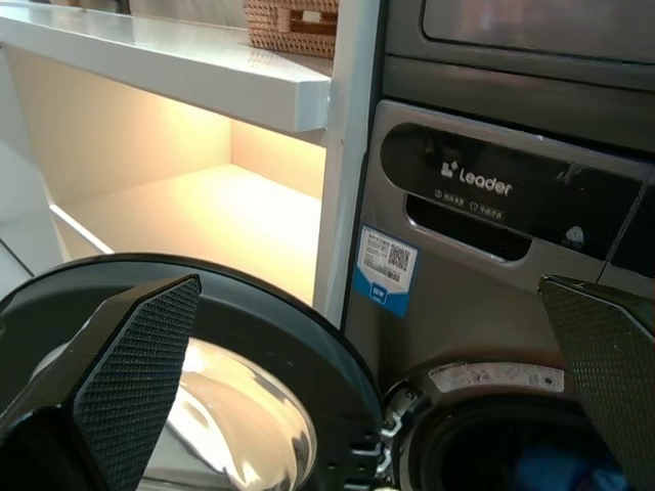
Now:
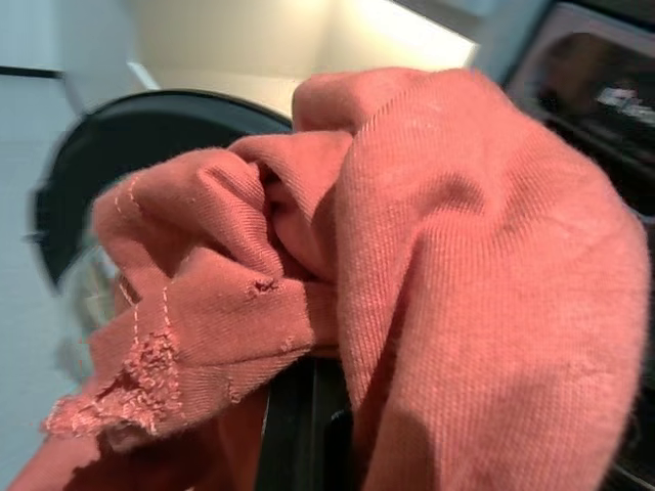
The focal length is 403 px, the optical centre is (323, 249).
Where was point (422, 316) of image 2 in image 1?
out of view
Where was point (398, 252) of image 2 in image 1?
out of view
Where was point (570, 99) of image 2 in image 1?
[417, 173]
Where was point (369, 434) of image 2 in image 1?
out of view
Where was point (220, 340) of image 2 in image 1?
out of view
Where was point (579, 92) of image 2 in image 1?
[421, 166]
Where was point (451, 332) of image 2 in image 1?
out of view
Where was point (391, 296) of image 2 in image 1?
out of view
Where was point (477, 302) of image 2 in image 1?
out of view
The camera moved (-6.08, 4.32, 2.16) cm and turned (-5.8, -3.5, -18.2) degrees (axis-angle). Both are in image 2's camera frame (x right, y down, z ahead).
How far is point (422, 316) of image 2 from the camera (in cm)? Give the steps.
In image 1: out of view, so can't triangulate
Depth: about 6.5 cm
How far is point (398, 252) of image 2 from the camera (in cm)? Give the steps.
In image 1: out of view, so can't triangulate
Depth: about 6.9 cm
